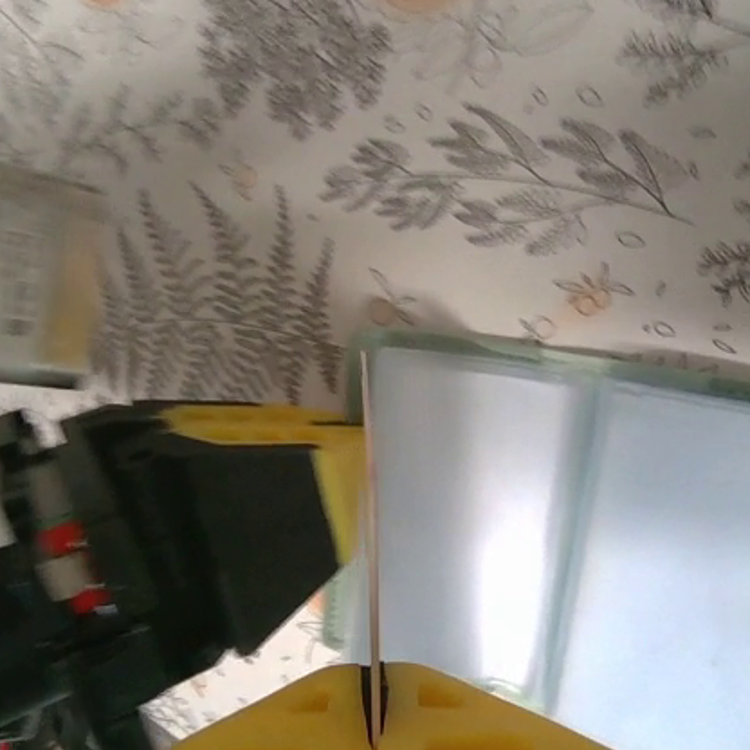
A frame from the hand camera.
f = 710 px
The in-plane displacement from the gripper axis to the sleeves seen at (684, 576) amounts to 8.0 centimetres to the right and 3.5 centimetres down.
